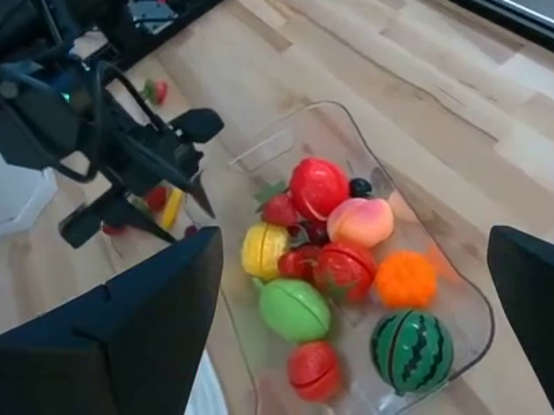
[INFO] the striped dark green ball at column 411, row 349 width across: 5.9 cm
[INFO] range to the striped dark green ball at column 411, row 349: 31.3 cm
